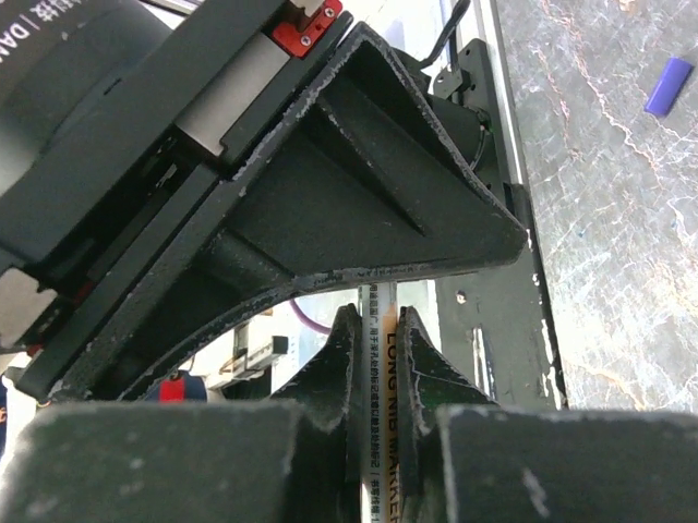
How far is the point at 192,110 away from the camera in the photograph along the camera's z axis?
9.4 cm

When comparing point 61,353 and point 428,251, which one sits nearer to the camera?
point 61,353

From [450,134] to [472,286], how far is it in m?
0.124

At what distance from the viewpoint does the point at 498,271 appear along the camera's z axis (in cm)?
36.1

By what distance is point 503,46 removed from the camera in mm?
395

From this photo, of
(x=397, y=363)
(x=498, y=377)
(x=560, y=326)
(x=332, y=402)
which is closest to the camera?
(x=332, y=402)

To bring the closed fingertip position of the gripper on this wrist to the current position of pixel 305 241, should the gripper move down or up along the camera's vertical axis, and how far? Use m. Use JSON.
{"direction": "up", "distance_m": 0.022}

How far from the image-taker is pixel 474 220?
0.135m

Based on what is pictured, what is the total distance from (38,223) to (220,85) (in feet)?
0.137

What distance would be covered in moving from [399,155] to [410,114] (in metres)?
0.011

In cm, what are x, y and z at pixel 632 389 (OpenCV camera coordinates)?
(16.2, 7.3, 25.5)

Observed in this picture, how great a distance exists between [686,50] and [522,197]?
0.136 m

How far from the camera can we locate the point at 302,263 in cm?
11.0

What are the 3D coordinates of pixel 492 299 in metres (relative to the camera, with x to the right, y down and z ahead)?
(0.114, 0.030, 0.363)

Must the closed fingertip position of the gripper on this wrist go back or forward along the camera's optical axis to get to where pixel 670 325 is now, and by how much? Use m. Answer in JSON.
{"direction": "forward", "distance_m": 0.092}

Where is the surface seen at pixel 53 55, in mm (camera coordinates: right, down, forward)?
(-54, -38, 92)

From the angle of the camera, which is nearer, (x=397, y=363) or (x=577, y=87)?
(x=397, y=363)

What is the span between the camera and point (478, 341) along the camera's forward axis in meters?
0.370

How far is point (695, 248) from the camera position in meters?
0.234

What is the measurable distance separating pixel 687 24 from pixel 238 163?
290mm

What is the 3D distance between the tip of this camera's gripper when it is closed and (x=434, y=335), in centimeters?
28.6

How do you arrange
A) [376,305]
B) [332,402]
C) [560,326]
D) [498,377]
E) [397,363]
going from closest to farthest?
[332,402] < [397,363] < [376,305] < [560,326] < [498,377]

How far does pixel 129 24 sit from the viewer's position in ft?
0.325

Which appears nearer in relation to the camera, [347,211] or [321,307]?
[347,211]

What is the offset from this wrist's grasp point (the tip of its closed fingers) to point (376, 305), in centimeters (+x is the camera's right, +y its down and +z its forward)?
(-0.4, -0.6, -2.4)

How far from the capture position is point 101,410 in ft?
0.118

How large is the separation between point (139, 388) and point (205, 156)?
4.7 centimetres
